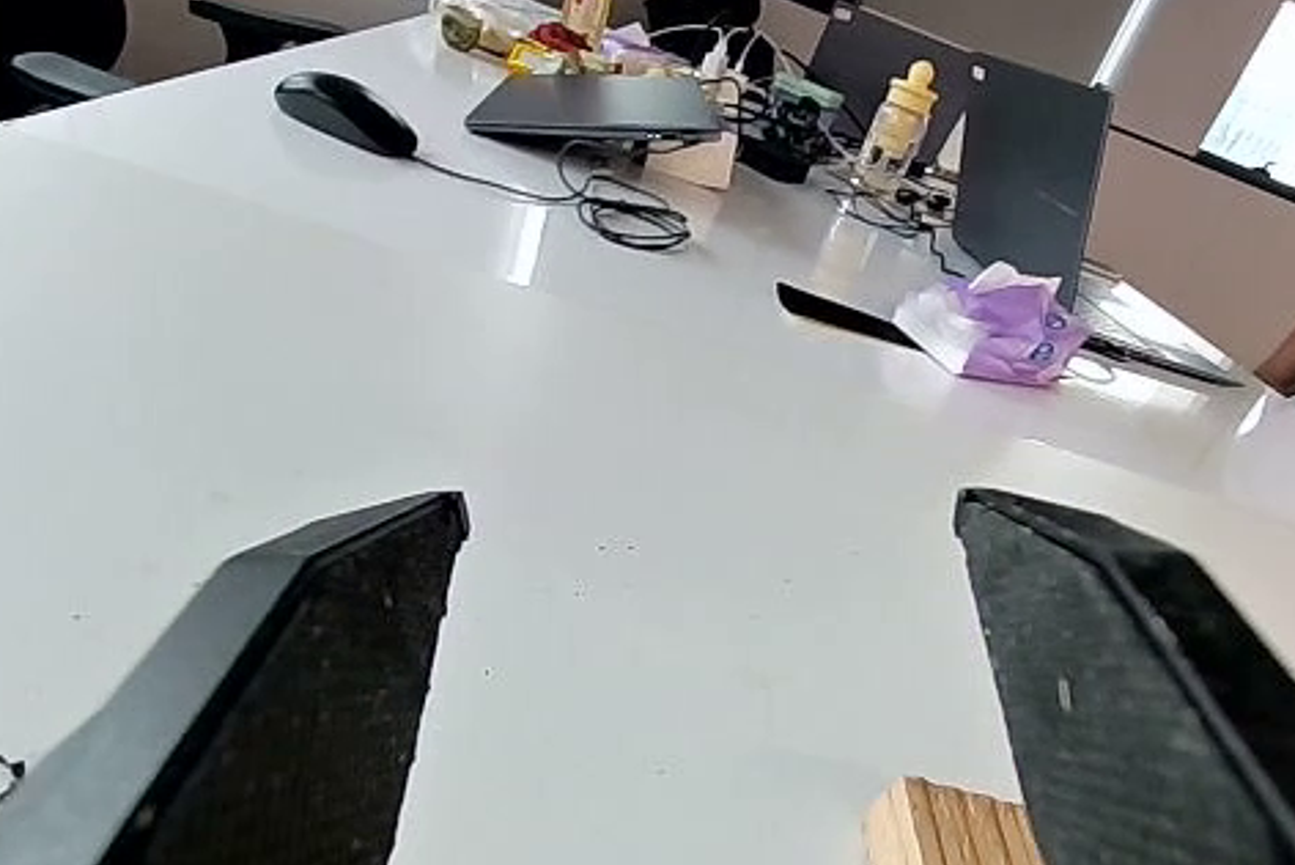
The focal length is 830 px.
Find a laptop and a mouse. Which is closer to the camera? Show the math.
Laptop: pixel (646, 100), depth ≈ 87.9 cm
Mouse: pixel (327, 102), depth ≈ 60.7 cm
Compare the depths: 60.7 < 87.9
Closer to the camera: mouse
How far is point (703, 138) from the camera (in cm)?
77.7
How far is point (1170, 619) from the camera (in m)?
0.064
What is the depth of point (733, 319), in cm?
58.2
